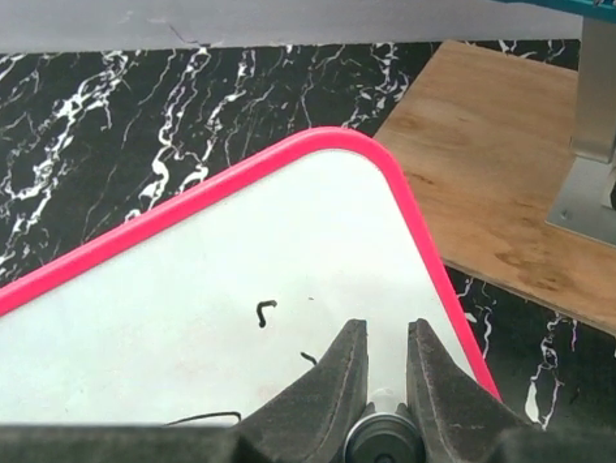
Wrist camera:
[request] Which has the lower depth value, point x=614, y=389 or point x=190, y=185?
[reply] point x=614, y=389
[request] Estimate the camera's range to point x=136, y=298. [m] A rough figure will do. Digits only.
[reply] 0.18
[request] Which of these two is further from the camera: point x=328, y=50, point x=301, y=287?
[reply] point x=328, y=50
